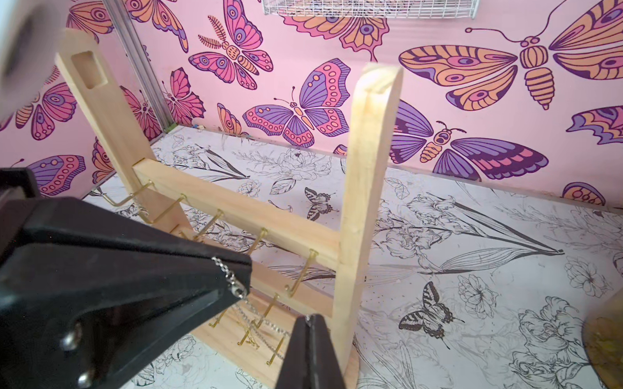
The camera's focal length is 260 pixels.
| the surface at x=301, y=16 range from camera (inches) | 20.4 |
| the small gold hooks at x=261, y=236 range from camera (inches) | 7.5 |
| the surface at x=108, y=367 range from camera (inches) | 4.1 |
| the surface at x=92, y=231 range from camera (inches) | 3.5 |
| the surface at x=600, y=317 range from camera (inches) | 14.3 |
